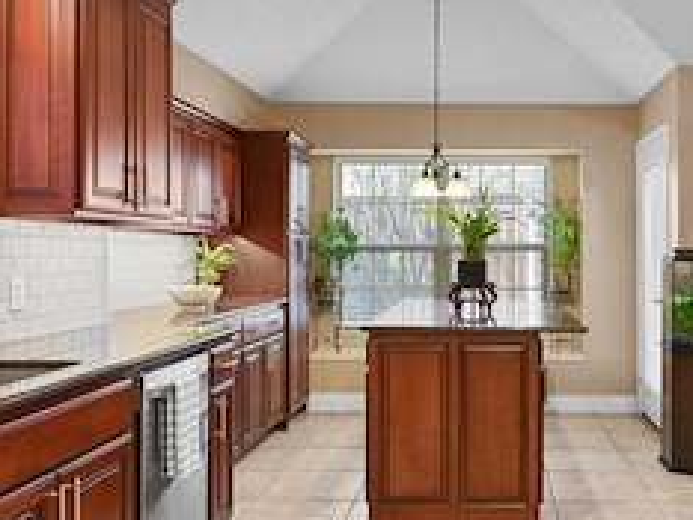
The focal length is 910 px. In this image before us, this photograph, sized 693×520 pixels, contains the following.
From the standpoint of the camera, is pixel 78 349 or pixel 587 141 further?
pixel 587 141

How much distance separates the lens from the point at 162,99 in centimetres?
437

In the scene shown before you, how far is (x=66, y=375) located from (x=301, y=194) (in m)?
4.54

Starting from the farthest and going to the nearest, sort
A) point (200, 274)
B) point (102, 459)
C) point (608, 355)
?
point (608, 355) > point (200, 274) > point (102, 459)

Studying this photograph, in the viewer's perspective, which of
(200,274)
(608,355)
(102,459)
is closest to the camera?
(102,459)

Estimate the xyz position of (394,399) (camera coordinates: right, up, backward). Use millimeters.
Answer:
(241, -645, -4220)

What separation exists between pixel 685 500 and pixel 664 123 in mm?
2724

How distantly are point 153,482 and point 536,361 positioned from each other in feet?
5.73

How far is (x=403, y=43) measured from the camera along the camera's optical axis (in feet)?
22.5

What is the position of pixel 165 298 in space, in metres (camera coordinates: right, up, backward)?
(-1.15, -0.25, -6.24)

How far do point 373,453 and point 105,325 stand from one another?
1.37 meters

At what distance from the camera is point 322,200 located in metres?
7.82

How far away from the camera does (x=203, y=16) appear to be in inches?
213

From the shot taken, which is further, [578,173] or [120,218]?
[578,173]

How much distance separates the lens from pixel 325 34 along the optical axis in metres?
6.63

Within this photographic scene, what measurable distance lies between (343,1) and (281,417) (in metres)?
2.90

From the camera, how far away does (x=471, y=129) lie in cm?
739

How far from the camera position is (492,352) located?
13.5 feet

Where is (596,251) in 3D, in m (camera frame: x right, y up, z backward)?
(2.05, 0.07, -7.19)

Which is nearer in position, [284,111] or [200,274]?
[200,274]

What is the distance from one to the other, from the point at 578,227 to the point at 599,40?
1.76 metres

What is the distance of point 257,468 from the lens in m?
5.60

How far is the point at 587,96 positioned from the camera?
713 cm
